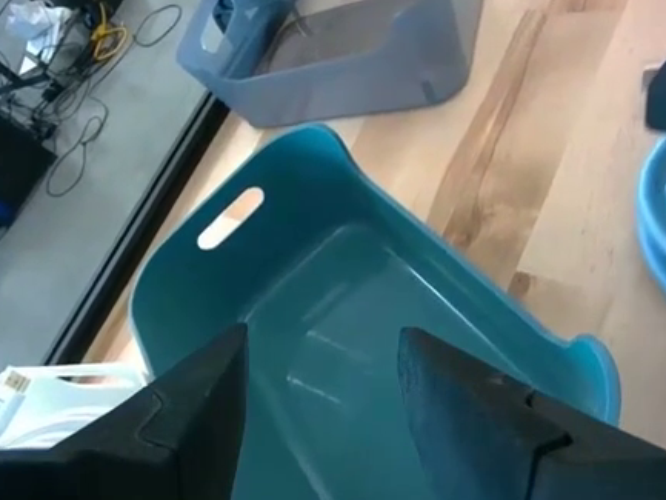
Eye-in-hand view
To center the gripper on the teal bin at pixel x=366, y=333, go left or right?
right
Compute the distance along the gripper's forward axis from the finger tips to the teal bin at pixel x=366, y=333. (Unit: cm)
14.9 cm along the approach axis.
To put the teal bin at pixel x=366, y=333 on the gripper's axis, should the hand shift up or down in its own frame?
It's down in the gripper's frame.
